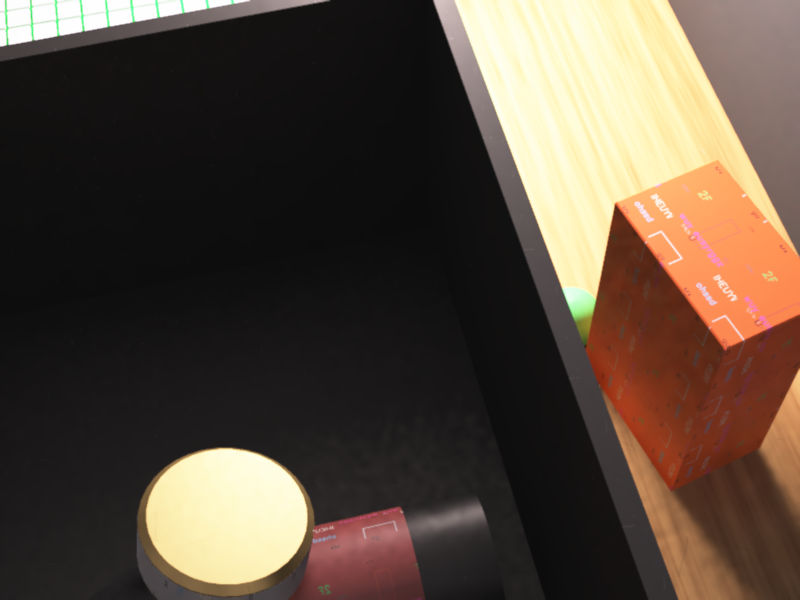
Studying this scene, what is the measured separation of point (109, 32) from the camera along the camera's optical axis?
2.029 feet

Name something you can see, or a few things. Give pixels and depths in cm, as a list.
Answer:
- box (695, 322): 58.9 cm

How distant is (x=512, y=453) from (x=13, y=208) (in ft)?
1.056

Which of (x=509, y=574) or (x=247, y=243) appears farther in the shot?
(x=247, y=243)

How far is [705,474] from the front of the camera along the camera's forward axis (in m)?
0.712

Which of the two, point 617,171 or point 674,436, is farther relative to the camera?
point 617,171

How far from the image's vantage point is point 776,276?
59.2 cm

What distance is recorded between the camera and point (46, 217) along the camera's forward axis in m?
0.715

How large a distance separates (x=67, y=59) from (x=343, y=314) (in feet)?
0.811

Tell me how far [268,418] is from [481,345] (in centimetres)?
14.0

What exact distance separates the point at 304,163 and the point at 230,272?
0.109 metres

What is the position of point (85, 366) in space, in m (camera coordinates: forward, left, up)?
(0.762, 0.199, -0.042)

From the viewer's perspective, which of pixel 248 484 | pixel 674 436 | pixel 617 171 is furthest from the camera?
pixel 617 171

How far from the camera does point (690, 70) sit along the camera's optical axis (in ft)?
2.919

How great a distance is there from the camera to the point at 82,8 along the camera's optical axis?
3.030 feet

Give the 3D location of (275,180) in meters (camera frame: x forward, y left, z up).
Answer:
(0.736, 0.076, 0.073)

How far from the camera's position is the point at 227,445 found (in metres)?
0.729

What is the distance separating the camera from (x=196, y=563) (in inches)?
22.00
